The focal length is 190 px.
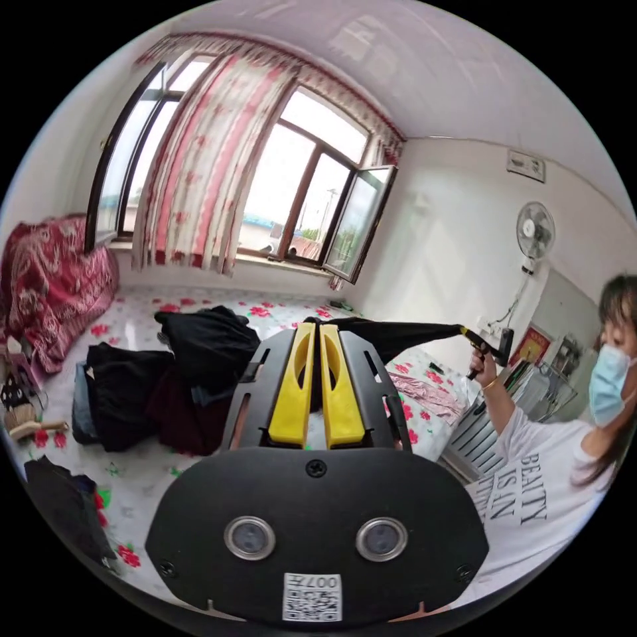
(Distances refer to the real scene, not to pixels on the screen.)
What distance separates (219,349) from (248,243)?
1856 millimetres

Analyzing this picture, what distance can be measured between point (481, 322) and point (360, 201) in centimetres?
221.1

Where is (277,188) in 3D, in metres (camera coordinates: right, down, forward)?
(-0.510, -1.607, 1.822)

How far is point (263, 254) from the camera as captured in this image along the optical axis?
2.22 metres

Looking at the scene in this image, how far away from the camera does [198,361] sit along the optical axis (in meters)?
0.59

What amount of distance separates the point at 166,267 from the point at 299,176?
1.83 m

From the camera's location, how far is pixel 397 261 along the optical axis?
239.7 centimetres

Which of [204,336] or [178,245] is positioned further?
[178,245]

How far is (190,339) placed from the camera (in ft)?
1.97

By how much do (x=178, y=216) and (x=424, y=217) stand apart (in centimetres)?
281.4

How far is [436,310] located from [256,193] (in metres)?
2.54

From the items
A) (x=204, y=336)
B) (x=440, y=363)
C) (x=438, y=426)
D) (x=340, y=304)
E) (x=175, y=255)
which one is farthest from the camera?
(x=340, y=304)

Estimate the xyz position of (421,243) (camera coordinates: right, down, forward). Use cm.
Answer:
(130.1, -106.4, 209.8)

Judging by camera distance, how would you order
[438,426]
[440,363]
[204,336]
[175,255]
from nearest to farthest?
[204,336], [438,426], [175,255], [440,363]

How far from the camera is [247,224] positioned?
190.4cm

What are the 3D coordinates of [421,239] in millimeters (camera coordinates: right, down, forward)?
(1302, -1109, 2089)

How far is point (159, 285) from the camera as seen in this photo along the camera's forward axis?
4.890 feet

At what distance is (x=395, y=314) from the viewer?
2.52 m

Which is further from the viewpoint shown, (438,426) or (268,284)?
(268,284)

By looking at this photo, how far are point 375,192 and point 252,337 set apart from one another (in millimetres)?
2460

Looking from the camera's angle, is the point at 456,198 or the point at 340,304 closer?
the point at 456,198

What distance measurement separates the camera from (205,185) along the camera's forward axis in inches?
49.57

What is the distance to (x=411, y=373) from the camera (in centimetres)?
174.0
